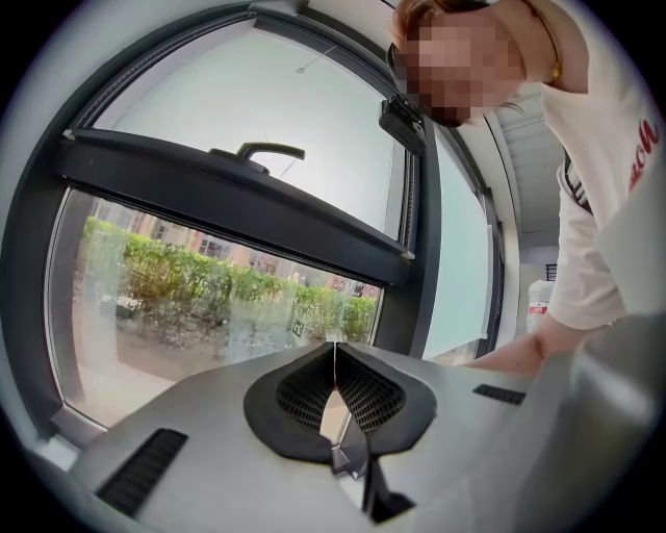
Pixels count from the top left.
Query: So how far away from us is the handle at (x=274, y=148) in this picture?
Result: 24.3 centimeters
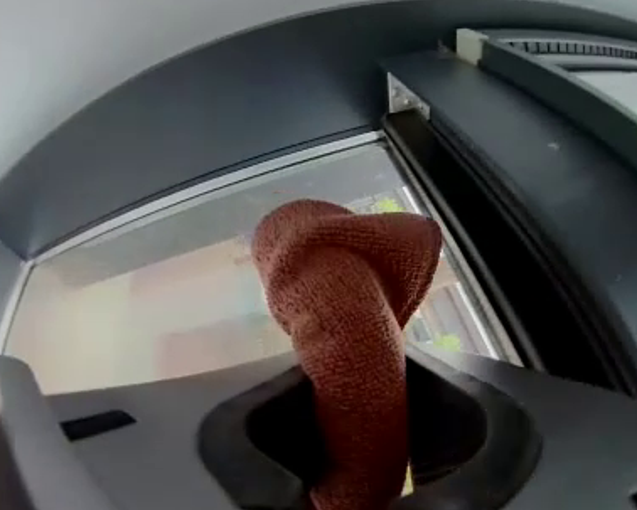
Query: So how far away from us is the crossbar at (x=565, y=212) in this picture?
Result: 7.1 centimeters
